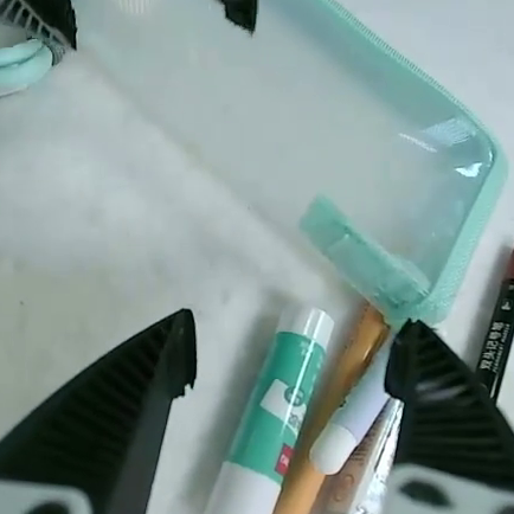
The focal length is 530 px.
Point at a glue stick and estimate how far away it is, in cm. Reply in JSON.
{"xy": [271, 419], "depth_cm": 17.5}
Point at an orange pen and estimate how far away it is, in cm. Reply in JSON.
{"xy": [304, 462], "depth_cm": 18.2}
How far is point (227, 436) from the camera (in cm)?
18.6
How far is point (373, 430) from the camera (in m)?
0.192
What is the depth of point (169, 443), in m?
0.181
